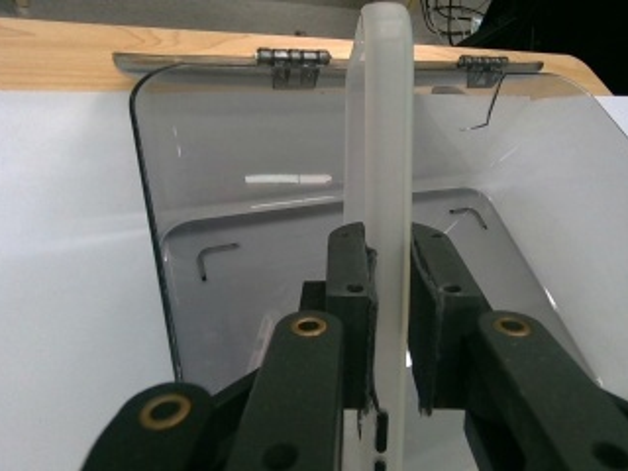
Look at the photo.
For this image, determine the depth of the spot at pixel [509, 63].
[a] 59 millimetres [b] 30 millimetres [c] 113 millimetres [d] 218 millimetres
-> d
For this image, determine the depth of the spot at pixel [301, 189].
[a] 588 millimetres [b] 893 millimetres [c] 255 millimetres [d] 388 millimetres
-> c
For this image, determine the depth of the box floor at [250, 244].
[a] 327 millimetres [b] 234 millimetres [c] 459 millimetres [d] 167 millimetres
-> b
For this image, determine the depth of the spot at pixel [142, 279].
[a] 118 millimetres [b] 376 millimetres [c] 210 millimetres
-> c
